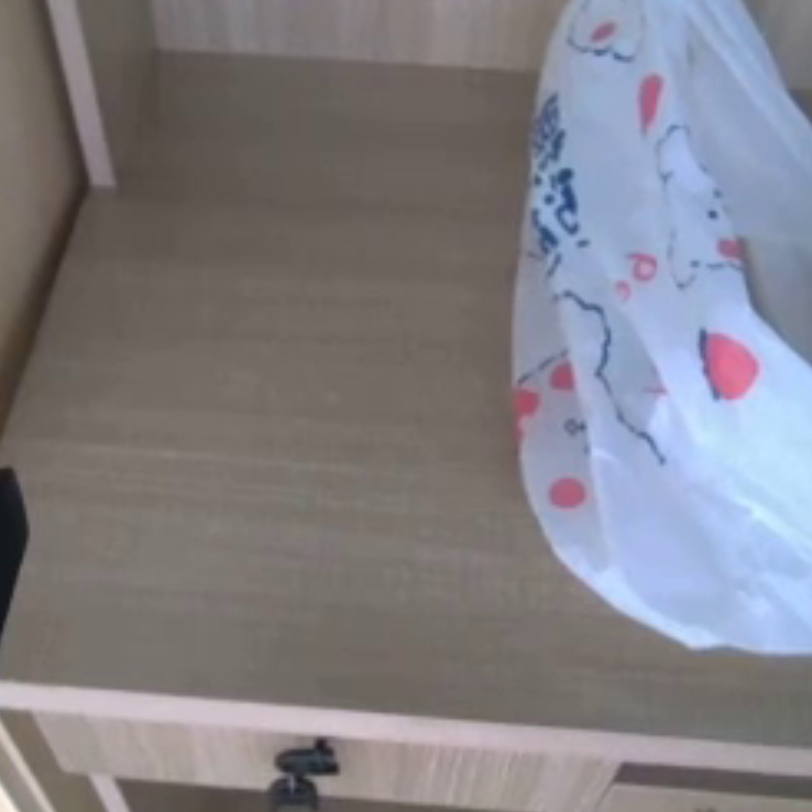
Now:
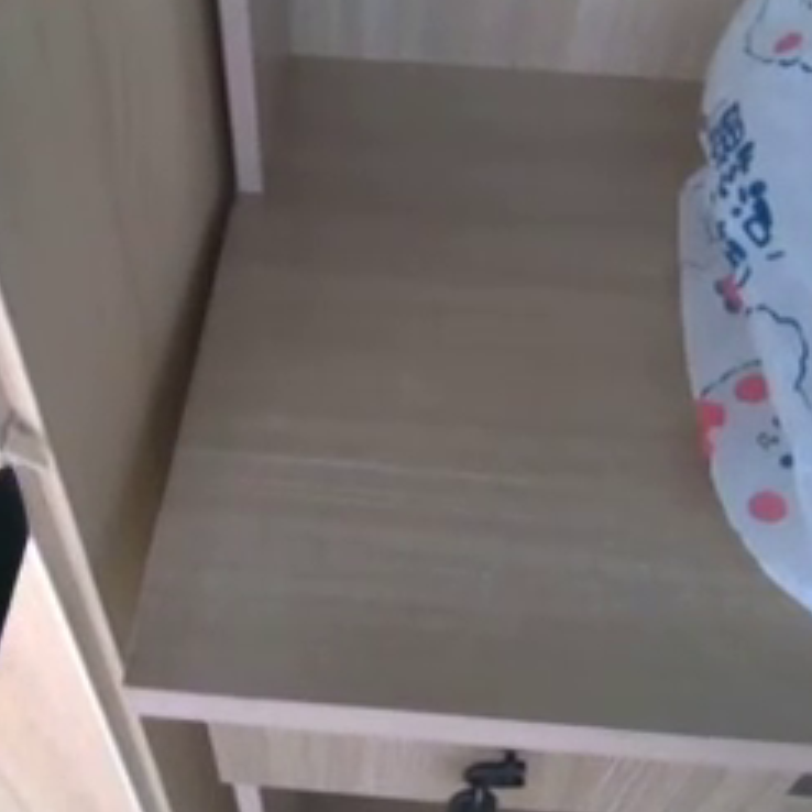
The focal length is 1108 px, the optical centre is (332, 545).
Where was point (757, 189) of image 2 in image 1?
[564, 177]
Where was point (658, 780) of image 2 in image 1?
[483, 768]
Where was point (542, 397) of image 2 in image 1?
[373, 387]
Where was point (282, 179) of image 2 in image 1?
[137, 173]
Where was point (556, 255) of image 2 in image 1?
[401, 247]
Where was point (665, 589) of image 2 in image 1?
[475, 576]
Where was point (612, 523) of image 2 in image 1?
[429, 511]
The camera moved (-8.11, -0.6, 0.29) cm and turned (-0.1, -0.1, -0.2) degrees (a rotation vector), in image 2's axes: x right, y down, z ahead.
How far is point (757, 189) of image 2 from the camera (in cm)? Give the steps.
Match in image 1: (564, 177)
Lens distortion: small
With the camera's turn undone = (564, 177) rotated by (0.1, 0.1, 0.2) degrees = (567, 176)
Shift in x = 567 - 757 = -190 px
Pixels from centre = 567 - 332 = 235 px
Depth = (focal length · move right - pixels from centre · move ahead) / shift = (1108 · (-8.11) - 235 · 0.29) / (-190) = (-8985.88 - 68.15) / (-190) = -9054.03 / (-190) = 47.7 cm
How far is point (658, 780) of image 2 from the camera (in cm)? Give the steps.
Match in image 1: (483, 768)
Lens distortion: small
With the camera's turn undone = (483, 768) rotated by (0.1, 0.1, 0.2) degrees = (484, 767)
Shift in x = 484 - 658 = -174 px
Pixels from centre = 484 - 332 = 152 px
Depth = (focal length · move right - pixels from centre · move ahead) / shift = (1108 · (-8.11) - 152 · 0.29) / (-174) = (-8985.88 - 44.08) / (-174) = -9029.96 / (-174) = 51.9 cm
